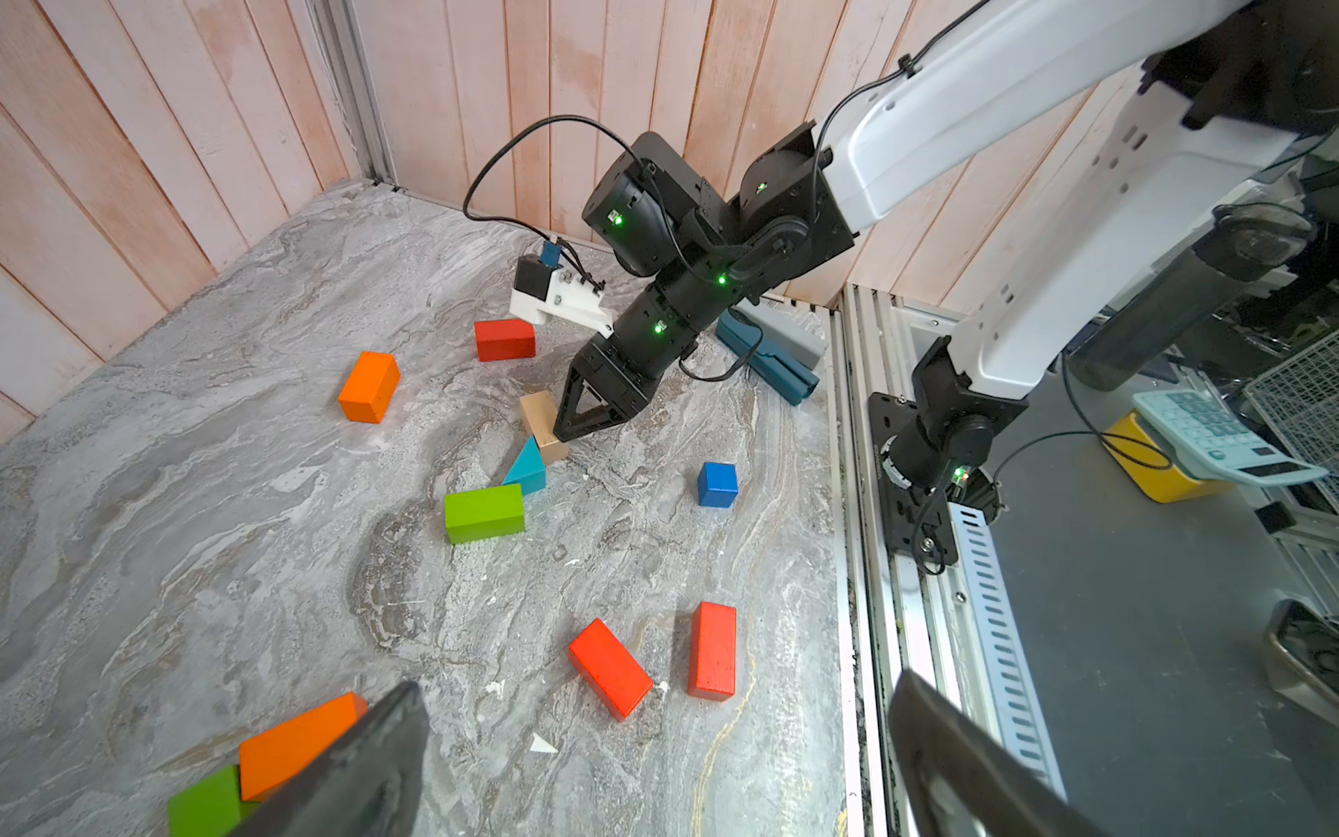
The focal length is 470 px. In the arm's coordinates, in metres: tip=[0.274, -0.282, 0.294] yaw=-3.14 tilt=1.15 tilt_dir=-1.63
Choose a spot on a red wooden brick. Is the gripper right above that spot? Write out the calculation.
Red wooden brick: at (597, 652)
Where the gripper would land: (602, 787)
Error right in the image ≈ -0.011 m
Error up in the image ≈ 0.071 m
Image right, in the arm's axes = (cos(yaw), sin(yaw)) = (cos(-3.14), sin(-3.14)) = (-1.000, -0.002)
Image up, in the arm's axes = (-sin(yaw), cos(yaw)) = (0.002, -1.000)
Move = error right × image right + error up × image up = -0.011 × (-1.000, -0.002) + 0.071 × (0.002, -1.000) = (0.011, -0.071) m
Goal = tip + move = (0.274, -0.282) + (0.011, -0.071) = (0.285, -0.353) m
Length of the move = √(0.011² + (-0.071)²) = 0.072 m
Lined up (within 0.02 m)? 0.072 ≥ 0.02, so no
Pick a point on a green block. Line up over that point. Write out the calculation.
Green block: at (485, 513)
Where the gripper would land: (602, 787)
Error right in the image ≈ -0.108 m
Error up in the image ≈ 0.164 m
Image right, in the arm's axes = (cos(yaw), sin(yaw)) = (cos(-3.14), sin(-3.14)) = (-1.000, -0.002)
Image up, in the arm's axes = (-sin(yaw), cos(yaw)) = (0.002, -1.000)
Move = error right × image right + error up × image up = -0.108 × (-1.000, -0.002) + 0.164 × (0.002, -1.000) = (0.108, -0.164) m
Goal = tip + move = (0.274, -0.282) + (0.108, -0.164) = (0.382, -0.446) m
Length of the move = √(0.108² + (-0.164)²) = 0.196 m
Already lined up (within 0.02 m)? 0.196 ≥ 0.02, so no
